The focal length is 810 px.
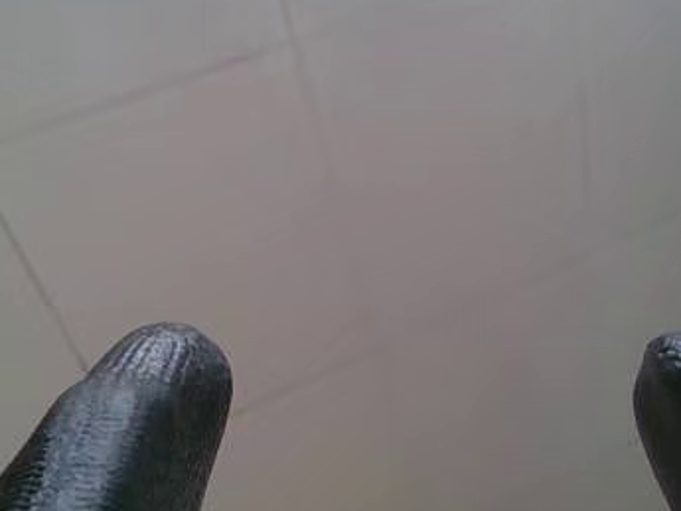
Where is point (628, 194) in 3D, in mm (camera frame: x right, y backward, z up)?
(227, -624, 48)

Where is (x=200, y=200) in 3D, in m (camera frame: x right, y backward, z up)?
(-0.087, -0.506, 0.034)

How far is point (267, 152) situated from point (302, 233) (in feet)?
0.212

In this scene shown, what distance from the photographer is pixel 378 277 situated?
1.902 ft

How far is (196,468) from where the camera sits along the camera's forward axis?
3.58 inches

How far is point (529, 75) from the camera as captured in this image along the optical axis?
54.4cm

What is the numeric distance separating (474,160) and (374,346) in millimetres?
159

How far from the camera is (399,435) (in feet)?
2.177

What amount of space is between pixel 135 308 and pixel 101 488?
473mm

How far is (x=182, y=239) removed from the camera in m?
0.515

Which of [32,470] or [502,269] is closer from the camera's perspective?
[32,470]

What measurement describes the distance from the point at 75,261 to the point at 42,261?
19 millimetres

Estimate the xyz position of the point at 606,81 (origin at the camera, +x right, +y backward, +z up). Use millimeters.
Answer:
(190, -567, 124)

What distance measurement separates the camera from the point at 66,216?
484mm

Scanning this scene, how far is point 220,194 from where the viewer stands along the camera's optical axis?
20.01 inches

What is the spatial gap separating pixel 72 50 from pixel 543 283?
387 millimetres

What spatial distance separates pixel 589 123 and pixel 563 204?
6.5 cm

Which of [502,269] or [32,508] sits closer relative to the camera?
[32,508]

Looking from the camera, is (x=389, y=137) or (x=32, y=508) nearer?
(x=32, y=508)

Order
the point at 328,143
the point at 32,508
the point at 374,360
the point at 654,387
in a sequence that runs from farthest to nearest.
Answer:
1. the point at 374,360
2. the point at 328,143
3. the point at 654,387
4. the point at 32,508

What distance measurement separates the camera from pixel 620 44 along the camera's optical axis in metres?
0.556

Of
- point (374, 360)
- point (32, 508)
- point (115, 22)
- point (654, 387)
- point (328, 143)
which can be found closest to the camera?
point (32, 508)

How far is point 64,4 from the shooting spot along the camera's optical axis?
431 millimetres
